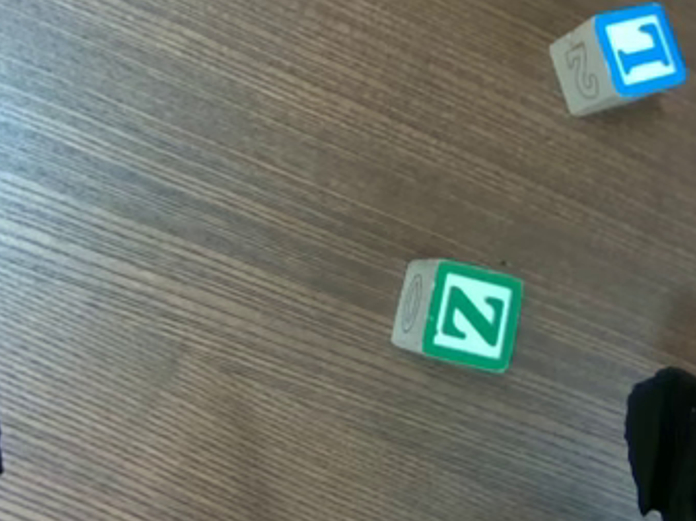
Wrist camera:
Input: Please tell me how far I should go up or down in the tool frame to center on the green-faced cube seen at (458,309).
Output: 2.3 in down
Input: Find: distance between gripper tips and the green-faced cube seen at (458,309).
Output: 4.8 in
